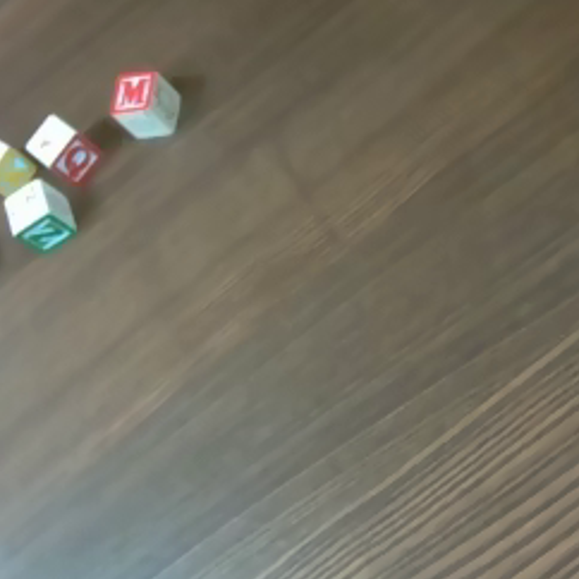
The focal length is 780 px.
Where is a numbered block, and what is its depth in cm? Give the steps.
Pixel: (147, 101)
Endpoints: (111, 105), (178, 105)
Apparent span = 178 - 111 = 67 px
Physical span: about 4.2 cm
Distance = focal length * physical span / apparent span = 780 * 4.2 / 67 = 48.9 cm
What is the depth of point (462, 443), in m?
0.390
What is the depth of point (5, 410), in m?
0.494
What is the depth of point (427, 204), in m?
0.437
